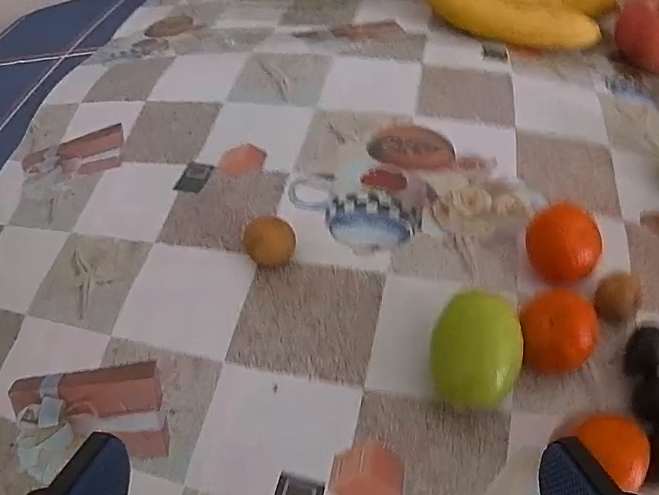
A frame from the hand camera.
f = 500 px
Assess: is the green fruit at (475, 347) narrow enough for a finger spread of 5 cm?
Yes

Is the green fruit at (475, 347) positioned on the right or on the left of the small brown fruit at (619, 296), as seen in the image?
left

